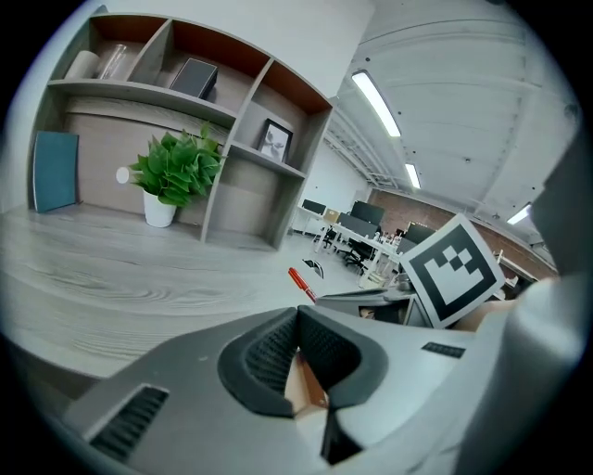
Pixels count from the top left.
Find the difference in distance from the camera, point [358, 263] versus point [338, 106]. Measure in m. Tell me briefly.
About 1.05 m further away.
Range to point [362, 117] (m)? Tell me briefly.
2.03 m from the camera.
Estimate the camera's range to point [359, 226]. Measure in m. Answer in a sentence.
It's roughly 2.33 m from the lens.
